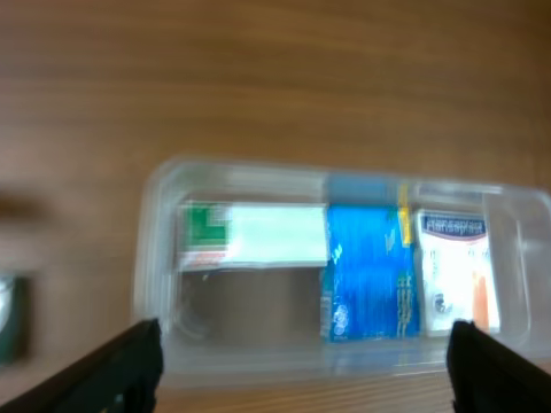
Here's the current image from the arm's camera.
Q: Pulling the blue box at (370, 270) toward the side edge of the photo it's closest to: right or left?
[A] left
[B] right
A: [B] right
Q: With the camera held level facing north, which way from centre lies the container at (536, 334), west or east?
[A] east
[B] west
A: [A] east
